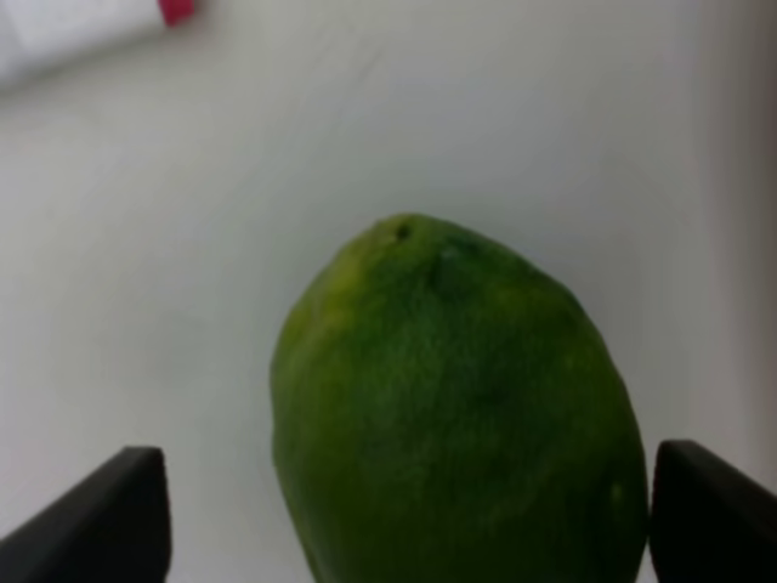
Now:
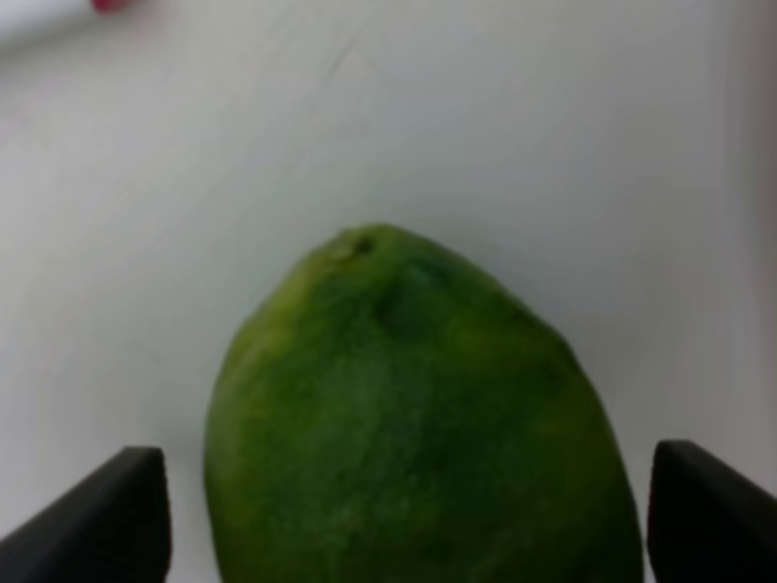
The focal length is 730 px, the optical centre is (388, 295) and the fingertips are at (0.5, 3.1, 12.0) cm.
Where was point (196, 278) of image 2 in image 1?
[232, 255]
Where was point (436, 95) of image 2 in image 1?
[445, 96]
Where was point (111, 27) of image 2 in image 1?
[177, 37]
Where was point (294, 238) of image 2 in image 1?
[318, 221]
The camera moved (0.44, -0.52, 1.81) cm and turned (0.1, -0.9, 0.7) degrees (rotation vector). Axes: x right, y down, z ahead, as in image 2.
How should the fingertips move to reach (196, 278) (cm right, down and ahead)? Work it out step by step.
Same point in image 1: (232, 255)
Lens distortion: small
Without the rotation = (232, 255) rotated by (-0.1, 0.9, -0.7) degrees = (243, 258)
Shift in x = 243 - 196 = 47 px
Pixels from centre = 243 - 388 = -145 px
Depth = (focal length * move right - pixels from centre * move ahead) / shift = (730 * 0.44 - (-145) * 1.81) / 47 = (321.2 - (-262.45)) / 47 = 583.65 / 47 = 12.4 cm
Right of the camera = (x - centre x) * depth / focal length = (196 - 388) * 12.4 / 730 = -3.3 cm
Down from the camera = (y - centre y) * depth / focal length = (278 - 295) * 12.4 / 730 = -0.3 cm
Offset = (right, down, depth) - fingertips = (-3.3, -0.3, 12.4) - (0.5, 3.1, 12.0) = (-3.8, -3.4, 0.4) cm
Between the fingers? no
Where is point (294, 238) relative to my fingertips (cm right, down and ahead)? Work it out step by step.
Same point in image 1: (318, 221)
Lens distortion: small
Without the rotation = (318, 221) rotated by (-0.1, 0.9, -0.7) degrees = (329, 223)
Shift in x = 329 - 294 = 35 px
Pixels from centre = 329 - 388 = -59 px
Depth = (focal length * move right - pixels from centre * move ahead) / shift = (730 * 0.44 - (-59) * 1.81) / 35 = (321.2 - (-106.79)) / 35 = 427.99 / 35 = 12.2 cm
Right of the camera = (x - centre x) * depth / focal length = (294 - 388) * 12.2 / 730 = -1.6 cm
Down from the camera = (y - centre y) * depth / focal length = (238 - 295) * 12.2 / 730 = -1.0 cm
Offset = (right, down, depth) - fingertips = (-1.6, -1.0, 12.2) - (0.5, 3.1, 12.0) = (-2.1, -4.1, 0.2) cm
Between the fingers? no
